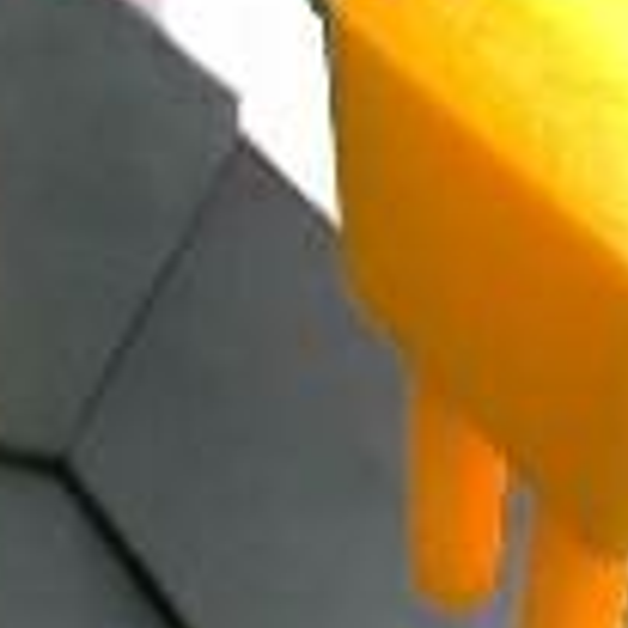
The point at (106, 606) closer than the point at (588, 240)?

no

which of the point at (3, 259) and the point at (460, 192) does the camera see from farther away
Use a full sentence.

Of the point at (3, 259) and the point at (460, 192), the more distant from the viewpoint is the point at (3, 259).

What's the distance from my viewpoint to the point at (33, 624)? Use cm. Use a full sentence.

The camera is separated from the point at (33, 624) by 38.5 cm.

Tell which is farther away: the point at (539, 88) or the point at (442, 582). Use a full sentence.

Seen from the camera, of the point at (539, 88) and the point at (442, 582) the further one is the point at (442, 582).

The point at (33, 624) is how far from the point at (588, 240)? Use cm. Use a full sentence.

The segment joining the point at (588, 240) and the point at (33, 624) has a length of 32.3 cm.

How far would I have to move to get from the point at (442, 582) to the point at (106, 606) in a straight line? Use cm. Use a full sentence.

The 3D distance between the point at (442, 582) and the point at (106, 606) comes to 26.8 cm.

